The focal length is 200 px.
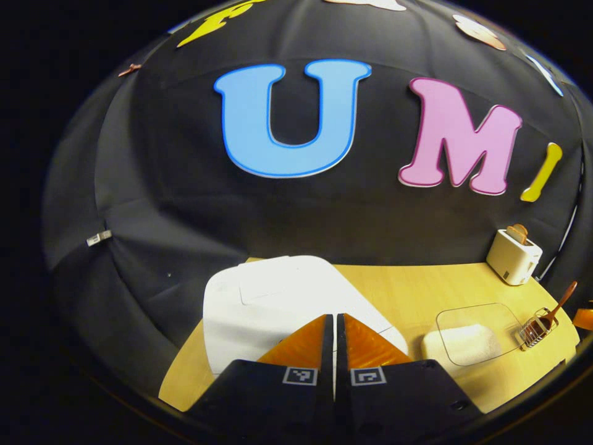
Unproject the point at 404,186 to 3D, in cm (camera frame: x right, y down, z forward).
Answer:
(24.8, -9.9, 40.5)

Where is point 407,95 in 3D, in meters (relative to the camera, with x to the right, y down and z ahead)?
(0.208, -0.305, 0.279)

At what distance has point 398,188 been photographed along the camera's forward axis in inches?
16.21

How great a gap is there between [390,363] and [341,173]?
1.351 feet

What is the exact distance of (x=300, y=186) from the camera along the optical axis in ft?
1.49

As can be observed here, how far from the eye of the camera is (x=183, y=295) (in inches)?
24.68

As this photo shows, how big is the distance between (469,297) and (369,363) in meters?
0.59

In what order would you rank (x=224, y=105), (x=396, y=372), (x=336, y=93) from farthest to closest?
(x=224, y=105)
(x=336, y=93)
(x=396, y=372)

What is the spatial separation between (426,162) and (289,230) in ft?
1.34

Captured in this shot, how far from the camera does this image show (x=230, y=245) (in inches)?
25.51

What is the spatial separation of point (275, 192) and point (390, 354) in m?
0.45

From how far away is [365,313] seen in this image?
22.5 cm

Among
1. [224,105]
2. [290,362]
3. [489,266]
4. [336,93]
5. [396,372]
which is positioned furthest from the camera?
[489,266]

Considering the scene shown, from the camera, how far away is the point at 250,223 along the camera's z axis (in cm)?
56.0

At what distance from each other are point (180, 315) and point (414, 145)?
966 mm

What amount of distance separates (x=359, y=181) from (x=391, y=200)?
100mm

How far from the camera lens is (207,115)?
37.8 centimetres

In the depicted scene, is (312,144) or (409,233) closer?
(312,144)

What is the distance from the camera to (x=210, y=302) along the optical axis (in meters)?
0.24

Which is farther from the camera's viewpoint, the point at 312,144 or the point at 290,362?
the point at 312,144

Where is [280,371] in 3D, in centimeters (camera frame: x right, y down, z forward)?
(-1.2, 7.3, 6.4)

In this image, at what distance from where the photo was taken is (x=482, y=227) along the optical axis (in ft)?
1.38
